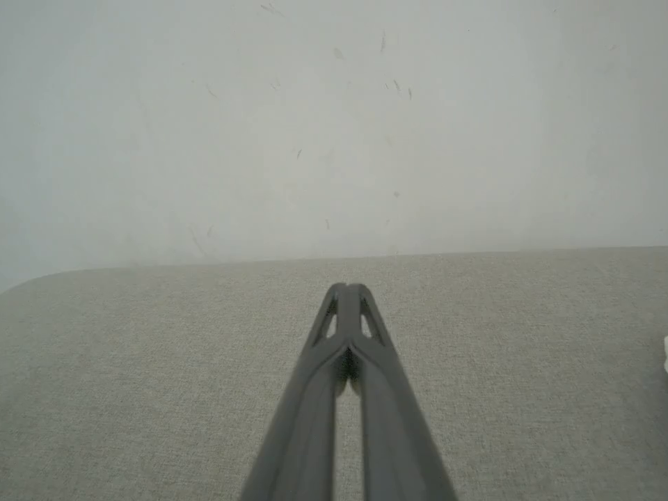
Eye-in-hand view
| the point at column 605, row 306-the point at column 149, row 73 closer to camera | the point at column 605, row 306 |
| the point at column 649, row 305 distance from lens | 30.8 centimeters |
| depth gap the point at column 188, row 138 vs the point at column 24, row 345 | 19.9 centimeters |
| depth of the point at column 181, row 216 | 65.6 centimeters |
